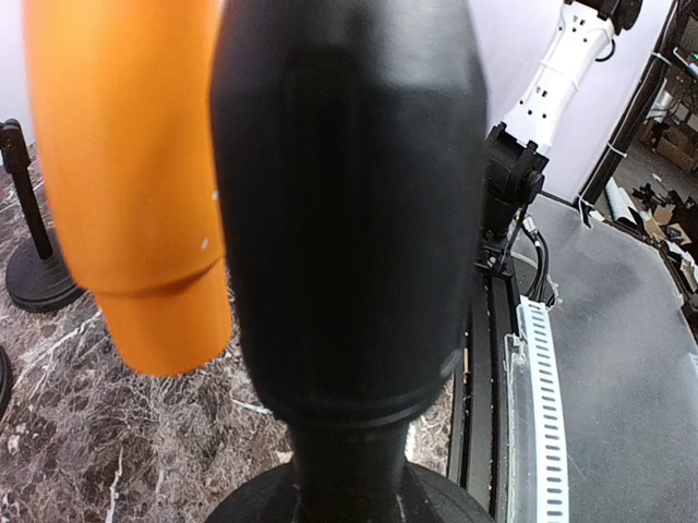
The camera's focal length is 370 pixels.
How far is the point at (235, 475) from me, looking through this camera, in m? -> 0.229 m
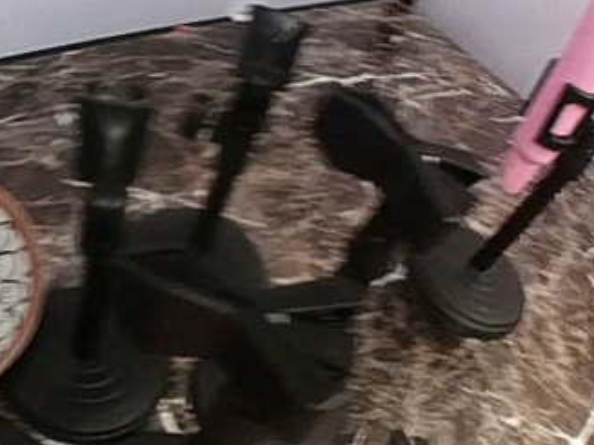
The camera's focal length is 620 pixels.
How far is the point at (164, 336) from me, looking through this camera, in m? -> 0.185 m
